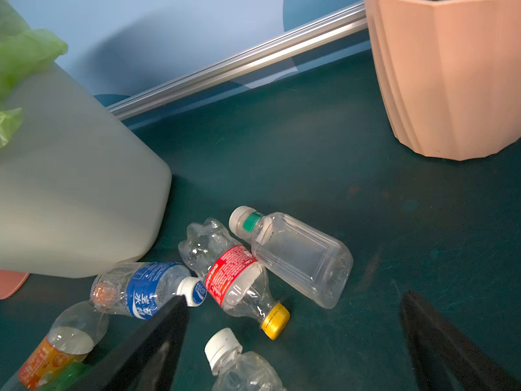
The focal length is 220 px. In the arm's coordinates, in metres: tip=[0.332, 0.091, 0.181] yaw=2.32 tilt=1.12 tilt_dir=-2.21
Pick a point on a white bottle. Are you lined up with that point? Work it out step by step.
White bottle: pixel (309, 258)
Spot straight below the gripper: (344, 329)
Error right in the picture ~ -0.016 m
Error up in the picture ~ 0.052 m
Picture right, in the arm's axes = (cos(yaw), sin(yaw)) = (cos(2.32), sin(2.32)) = (-0.681, 0.732)
Picture up, in the arm's axes = (-sin(yaw), cos(yaw)) = (-0.732, -0.681)
Move = error right * picture right + error up * picture up = -0.016 * (-0.681, 0.732) + 0.052 * (-0.732, -0.681) = (-0.027, -0.047) m
New position = tip + move = (0.332, 0.091) + (-0.027, -0.047) = (0.305, 0.044) m
Length of the move = sqrt((-0.027)**2 + (-0.047)**2) = 0.054 m
Lined up (within 0.02 m)? 0.054 >= 0.02, so no
